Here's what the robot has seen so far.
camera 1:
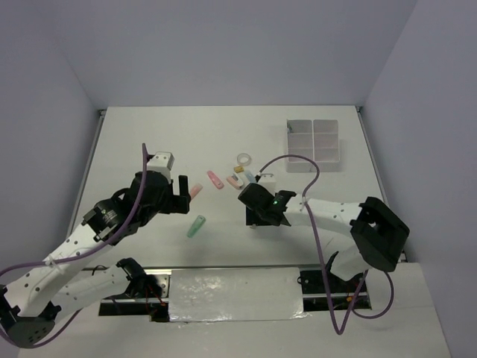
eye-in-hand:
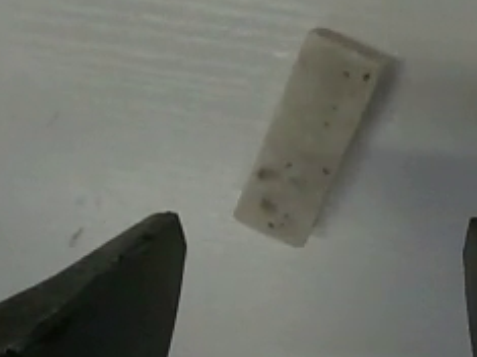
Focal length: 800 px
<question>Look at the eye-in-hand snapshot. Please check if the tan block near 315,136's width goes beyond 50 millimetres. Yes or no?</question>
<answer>No</answer>
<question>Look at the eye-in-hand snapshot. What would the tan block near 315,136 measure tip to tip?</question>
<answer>56 millimetres</answer>
